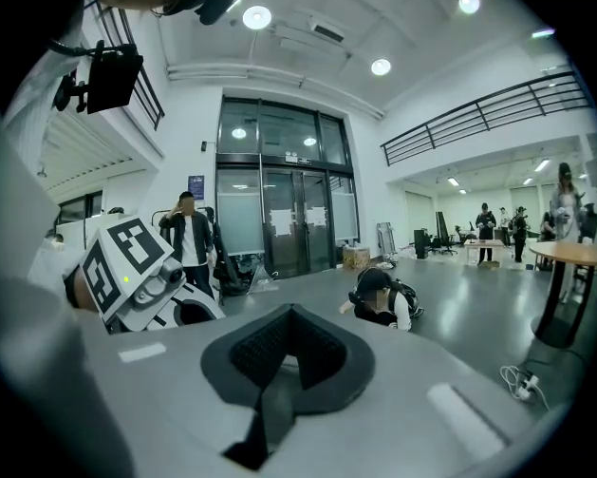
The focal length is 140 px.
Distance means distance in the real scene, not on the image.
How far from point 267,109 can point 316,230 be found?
3442 mm

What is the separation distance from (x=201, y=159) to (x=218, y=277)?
7.125 feet

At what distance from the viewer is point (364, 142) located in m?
3.66

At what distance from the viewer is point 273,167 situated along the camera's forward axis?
3.00 meters

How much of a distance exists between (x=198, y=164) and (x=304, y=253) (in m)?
2.87

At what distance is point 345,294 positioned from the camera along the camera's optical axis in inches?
87.46

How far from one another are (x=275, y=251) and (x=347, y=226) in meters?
2.08

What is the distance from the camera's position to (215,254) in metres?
2.14

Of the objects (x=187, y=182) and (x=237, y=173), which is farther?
(x=237, y=173)

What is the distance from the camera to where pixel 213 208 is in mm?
2169

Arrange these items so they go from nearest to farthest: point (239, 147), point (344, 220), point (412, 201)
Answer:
point (239, 147), point (344, 220), point (412, 201)

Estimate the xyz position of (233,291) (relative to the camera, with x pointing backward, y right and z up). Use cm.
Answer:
(-236.1, -114.9, -94.0)

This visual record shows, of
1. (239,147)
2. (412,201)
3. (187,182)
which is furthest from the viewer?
(412,201)

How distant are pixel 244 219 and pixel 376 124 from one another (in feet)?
18.13

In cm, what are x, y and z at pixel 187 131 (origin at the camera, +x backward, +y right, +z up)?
(-196.7, -219.7, 210.4)

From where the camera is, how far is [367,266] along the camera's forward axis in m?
3.44

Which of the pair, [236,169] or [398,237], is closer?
[236,169]

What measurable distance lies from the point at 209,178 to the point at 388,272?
414.4 cm

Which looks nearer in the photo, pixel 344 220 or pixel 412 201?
pixel 344 220

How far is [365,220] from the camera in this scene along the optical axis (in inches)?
143.27

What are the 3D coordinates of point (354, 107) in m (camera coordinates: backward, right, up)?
(-3.430, 1.821, 4.197)

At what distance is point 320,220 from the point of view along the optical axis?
3481 mm

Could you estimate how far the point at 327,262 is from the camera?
3.60 metres
